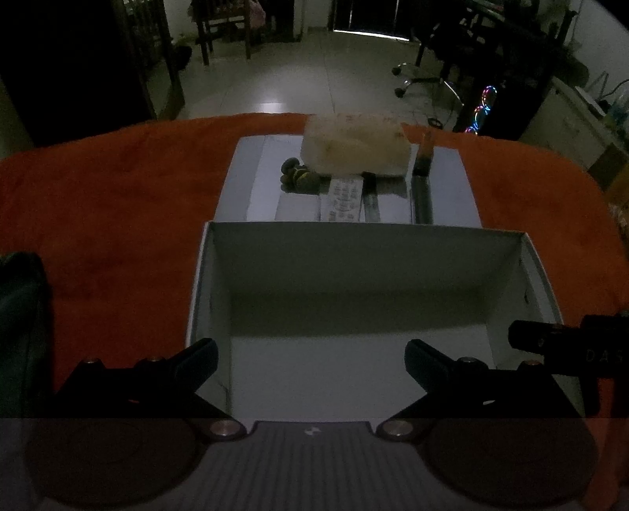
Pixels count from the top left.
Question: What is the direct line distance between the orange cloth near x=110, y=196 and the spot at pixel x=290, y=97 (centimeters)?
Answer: About 128.2 cm.

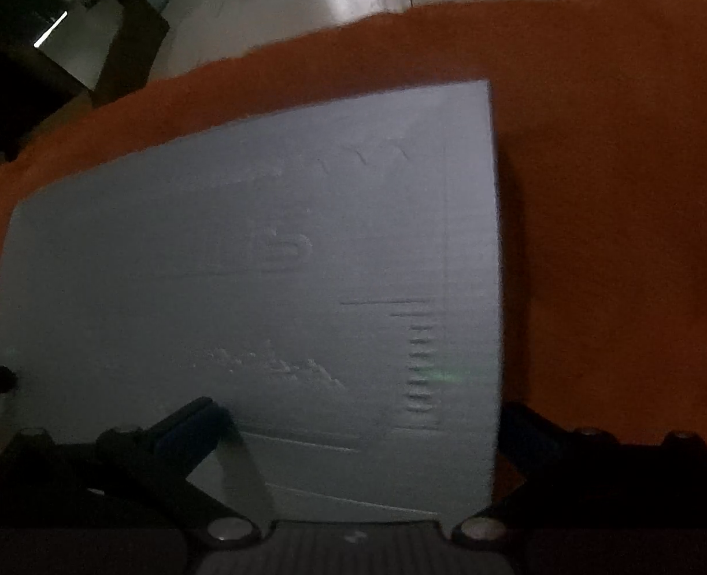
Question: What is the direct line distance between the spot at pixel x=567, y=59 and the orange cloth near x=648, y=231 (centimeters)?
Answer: About 10.0 cm.

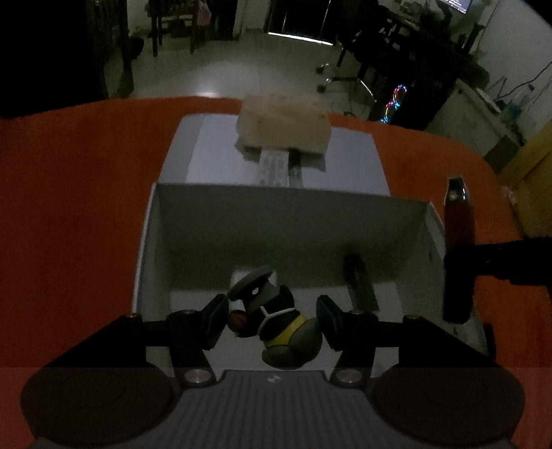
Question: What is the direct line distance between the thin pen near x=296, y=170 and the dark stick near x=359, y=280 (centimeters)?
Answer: About 19.8 cm.

